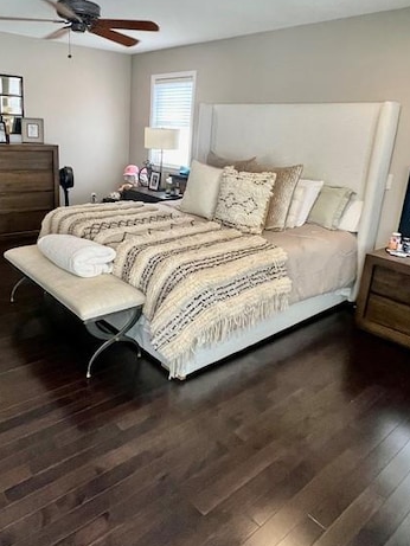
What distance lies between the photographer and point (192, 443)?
201 cm

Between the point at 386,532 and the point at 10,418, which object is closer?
the point at 386,532

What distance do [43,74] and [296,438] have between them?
4999mm

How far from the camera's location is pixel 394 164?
3.46m

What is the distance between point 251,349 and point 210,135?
2763mm

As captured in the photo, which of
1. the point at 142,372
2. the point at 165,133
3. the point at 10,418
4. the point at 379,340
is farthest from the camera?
the point at 165,133

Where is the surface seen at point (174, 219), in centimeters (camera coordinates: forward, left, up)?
(337, 27, 46)

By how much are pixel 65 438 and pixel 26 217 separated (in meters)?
3.49

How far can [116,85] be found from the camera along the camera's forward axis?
18.5 feet

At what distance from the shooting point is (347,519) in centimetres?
174

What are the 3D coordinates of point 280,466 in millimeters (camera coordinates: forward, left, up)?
(1952, -326, -859)

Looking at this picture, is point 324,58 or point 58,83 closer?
point 324,58

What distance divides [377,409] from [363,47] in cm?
289

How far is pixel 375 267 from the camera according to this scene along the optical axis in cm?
317

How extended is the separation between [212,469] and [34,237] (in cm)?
381

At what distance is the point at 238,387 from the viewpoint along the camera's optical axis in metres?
2.48

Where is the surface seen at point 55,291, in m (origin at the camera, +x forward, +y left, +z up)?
(2.46, 0.94, -0.11)

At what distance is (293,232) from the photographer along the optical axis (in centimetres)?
336

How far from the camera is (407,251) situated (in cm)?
323

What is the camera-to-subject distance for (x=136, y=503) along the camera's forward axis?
168 cm

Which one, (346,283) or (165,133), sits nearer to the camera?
(346,283)

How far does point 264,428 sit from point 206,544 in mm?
695

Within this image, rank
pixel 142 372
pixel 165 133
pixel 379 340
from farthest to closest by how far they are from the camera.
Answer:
pixel 165 133
pixel 379 340
pixel 142 372
